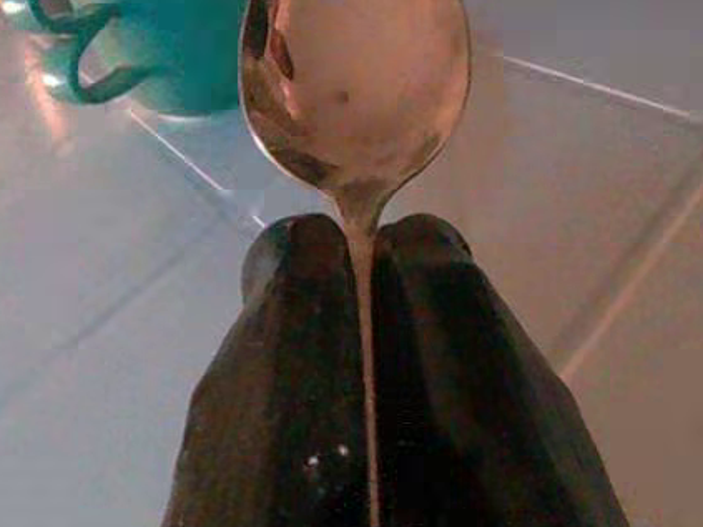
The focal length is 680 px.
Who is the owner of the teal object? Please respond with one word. Unknown
I want to know how far pixel (662, 444) is from the camera. Use a full sentence. The camera sees pixel (662, 444) at a depth of 12.3cm.
distance from camera to the shiny spoon at pixel (354, 44)? Use a full sentence. The distance between the lens and the shiny spoon at pixel (354, 44) is 11.2cm.
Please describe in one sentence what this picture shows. Two dark gripper fingers hold a shiny metal spoon above a pale tiled surface, with a teal object featuring a curled part in the upper left.
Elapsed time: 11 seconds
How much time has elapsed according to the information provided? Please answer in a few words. 11 seconds
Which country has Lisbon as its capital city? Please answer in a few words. Portugal
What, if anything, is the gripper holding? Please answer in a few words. A metal spoon, by its handle
